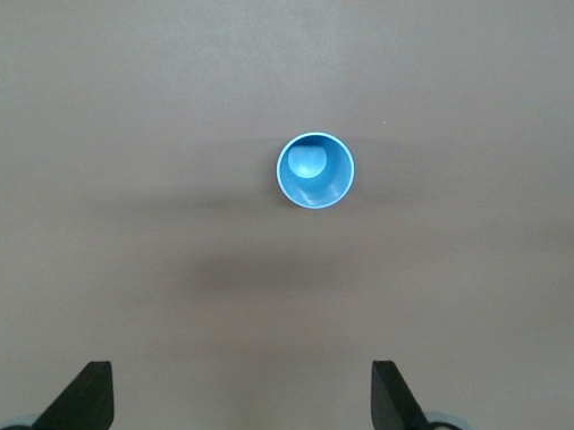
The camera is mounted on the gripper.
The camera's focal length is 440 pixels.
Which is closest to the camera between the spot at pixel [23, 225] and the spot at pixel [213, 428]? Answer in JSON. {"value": "spot at pixel [23, 225]"}
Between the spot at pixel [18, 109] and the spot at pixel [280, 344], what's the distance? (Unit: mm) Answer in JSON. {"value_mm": 442}
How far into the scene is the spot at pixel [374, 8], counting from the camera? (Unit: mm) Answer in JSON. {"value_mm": 498}
